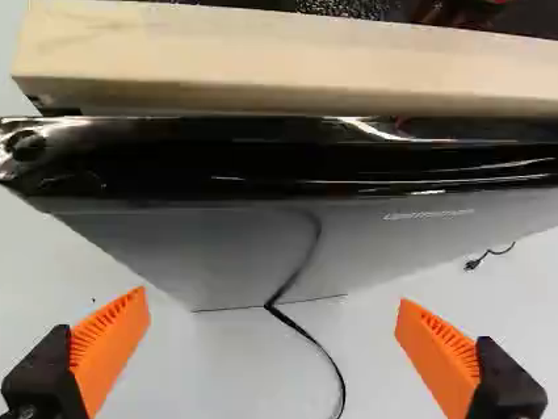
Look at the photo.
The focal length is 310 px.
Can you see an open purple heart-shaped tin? no
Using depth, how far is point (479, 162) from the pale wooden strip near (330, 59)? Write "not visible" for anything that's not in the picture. The distance is about 10.6 centimeters.
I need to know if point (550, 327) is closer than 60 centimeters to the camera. no
